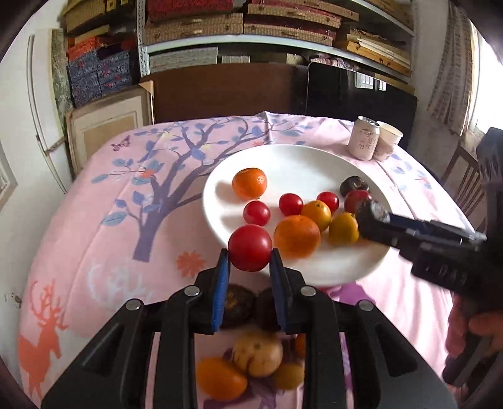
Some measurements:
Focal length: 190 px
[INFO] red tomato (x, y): 250,248
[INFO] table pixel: 104,239
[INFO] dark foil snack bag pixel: no dark foil snack bag visible
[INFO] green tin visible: 0
